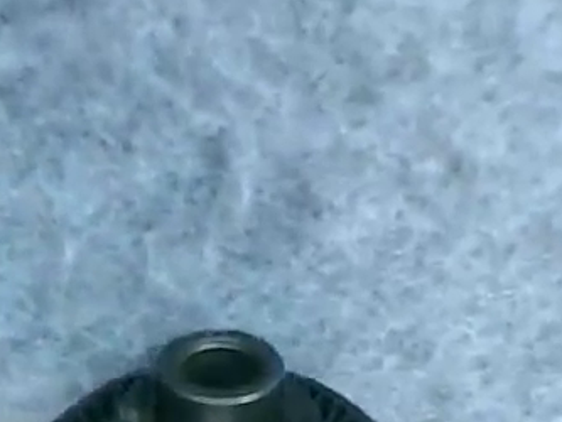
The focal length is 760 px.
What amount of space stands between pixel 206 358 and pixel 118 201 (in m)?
0.027

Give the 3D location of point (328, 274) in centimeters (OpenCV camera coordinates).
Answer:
(0.7, 1.0, 11.6)

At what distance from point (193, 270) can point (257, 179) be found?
18 mm

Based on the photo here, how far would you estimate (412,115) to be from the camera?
10.5cm

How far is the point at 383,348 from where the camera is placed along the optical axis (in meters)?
0.121

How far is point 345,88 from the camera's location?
4.10 inches

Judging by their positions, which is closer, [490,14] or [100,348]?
[490,14]

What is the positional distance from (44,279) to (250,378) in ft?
0.115

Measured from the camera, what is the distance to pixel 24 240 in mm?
115

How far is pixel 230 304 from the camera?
0.118 meters

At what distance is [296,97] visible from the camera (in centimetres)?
10.5

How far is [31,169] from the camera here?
0.110 meters

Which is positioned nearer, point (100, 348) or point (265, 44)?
point (265, 44)

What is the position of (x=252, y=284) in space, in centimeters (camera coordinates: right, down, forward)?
(-0.4, 1.1, 11.7)

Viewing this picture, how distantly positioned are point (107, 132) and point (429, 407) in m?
0.068

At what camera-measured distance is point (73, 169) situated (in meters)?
0.110

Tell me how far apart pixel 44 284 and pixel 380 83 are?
0.194 ft

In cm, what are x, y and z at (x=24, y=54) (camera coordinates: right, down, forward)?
(-3.4, -2.1, 10.4)

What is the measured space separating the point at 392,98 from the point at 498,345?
44 millimetres

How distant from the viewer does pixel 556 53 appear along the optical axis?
10.1 centimetres
